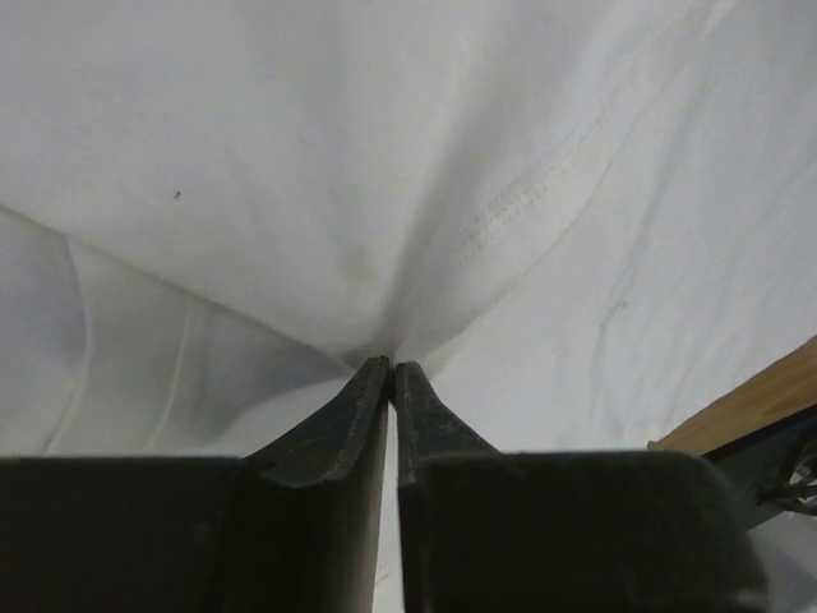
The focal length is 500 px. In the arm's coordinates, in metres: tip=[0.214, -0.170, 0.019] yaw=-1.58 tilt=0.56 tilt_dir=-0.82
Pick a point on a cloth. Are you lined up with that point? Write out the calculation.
Cloth: at (543, 201)
Going straight down, the gripper lands at: (386, 360)
Offset right in the picture ≈ 0.052 m
Offset up in the picture ≈ 0.042 m
Picture right, in the arm's axes = (cos(yaw), sin(yaw)) = (cos(-1.58), sin(-1.58)) = (-0.009, -1.000)
Picture up, in the arm's axes = (-sin(yaw), cos(yaw)) = (1.000, -0.009)
Move = offset right * picture right + offset up * picture up = 0.052 * (-0.009, -1.000) + 0.042 * (1.000, -0.009) = (0.042, -0.052) m
Goal = tip + move = (0.214, -0.170) + (0.042, -0.052) = (0.256, -0.222) m
Length of the move = sqrt(0.042^2 + (-0.052)^2) = 0.067 m
Lined up (within 0.02 m)? 0.067 >= 0.02, so no
